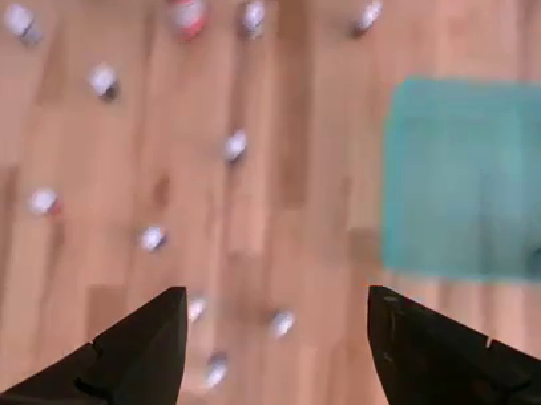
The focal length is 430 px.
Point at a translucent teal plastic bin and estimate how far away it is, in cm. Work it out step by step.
Location: (519, 161)
Opposite edges: (515, 278), (524, 86)
Span in pixels = sqrt((524 - 515)^2 + (278 - 86)^2) = 192 px
Actual span: about 20.7 cm
Depth = focal length * actual span / span in pixels = 430 * 20.7 / 192 = 46.4 cm
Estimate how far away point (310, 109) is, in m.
0.461
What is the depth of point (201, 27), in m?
0.475
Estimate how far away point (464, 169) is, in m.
0.449
